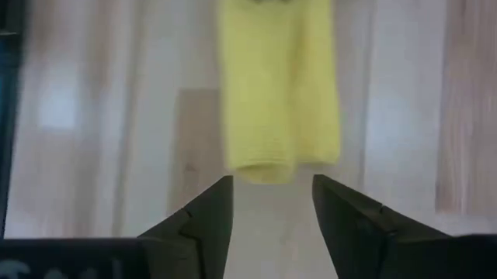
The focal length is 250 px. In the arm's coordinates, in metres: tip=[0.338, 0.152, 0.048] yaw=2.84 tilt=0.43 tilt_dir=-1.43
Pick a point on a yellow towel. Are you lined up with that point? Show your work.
Yellow towel: at (280, 99)
Where the gripper would land: (278, 175)
Error right in the picture ≈ 0.001 m
Error up in the picture ≈ 0.042 m
Picture right, in the arm's axes = (cos(yaw), sin(yaw)) = (cos(2.84), sin(2.84)) = (-0.955, 0.297)
Picture up, in the arm's axes = (-sin(yaw), cos(yaw)) = (-0.297, -0.955)
Move = error right × picture right + error up × picture up = 0.001 × (-0.955, 0.297) + 0.042 × (-0.297, -0.955) = (-0.013, -0.040) m
New position = tip + move = (0.338, 0.152) + (-0.013, -0.040) = (0.325, 0.112) m
Length of the move = √((-0.013)² + (-0.040)²) = 0.042 m
Lined up (within 0.02 m)? 0.042 ≥ 0.02, so no
